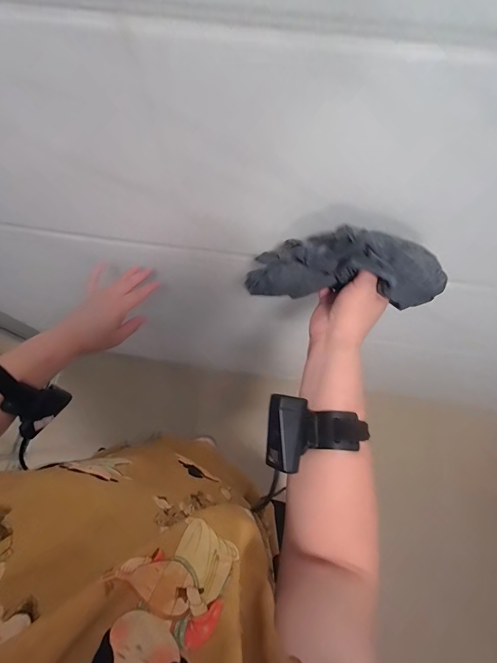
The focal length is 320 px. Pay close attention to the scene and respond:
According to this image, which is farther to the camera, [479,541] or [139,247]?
[479,541]

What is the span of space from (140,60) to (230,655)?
0.41m

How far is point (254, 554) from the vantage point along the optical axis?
26.7cm

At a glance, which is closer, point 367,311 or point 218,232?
point 367,311

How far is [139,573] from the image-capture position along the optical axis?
18.0cm

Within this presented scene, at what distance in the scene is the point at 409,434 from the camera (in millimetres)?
2222

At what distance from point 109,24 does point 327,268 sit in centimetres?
27.6

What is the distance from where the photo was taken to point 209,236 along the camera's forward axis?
48.6 centimetres

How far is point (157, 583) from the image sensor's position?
18.8 centimetres

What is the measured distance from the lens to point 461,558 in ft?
5.17

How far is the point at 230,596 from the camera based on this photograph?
0.19 metres

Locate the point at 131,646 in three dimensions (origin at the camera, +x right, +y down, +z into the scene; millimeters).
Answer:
(-59, 160, 162)

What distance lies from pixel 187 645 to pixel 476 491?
194.0 centimetres

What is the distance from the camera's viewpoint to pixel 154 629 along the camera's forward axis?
0.17 m

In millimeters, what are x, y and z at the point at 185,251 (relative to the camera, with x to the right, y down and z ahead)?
(-104, -133, 531)

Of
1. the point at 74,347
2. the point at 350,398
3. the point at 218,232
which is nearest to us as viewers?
the point at 350,398

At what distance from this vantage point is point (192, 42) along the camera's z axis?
245 millimetres

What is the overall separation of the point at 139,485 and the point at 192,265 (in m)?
0.38

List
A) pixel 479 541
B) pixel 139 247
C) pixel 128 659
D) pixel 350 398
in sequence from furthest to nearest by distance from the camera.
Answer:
pixel 479 541
pixel 139 247
pixel 350 398
pixel 128 659

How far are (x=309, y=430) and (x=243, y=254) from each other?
310 millimetres

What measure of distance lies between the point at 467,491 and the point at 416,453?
44.2 cm

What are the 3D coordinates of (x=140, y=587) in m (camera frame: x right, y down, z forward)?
(-0.060, 0.143, 0.179)

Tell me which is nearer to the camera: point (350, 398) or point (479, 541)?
point (350, 398)
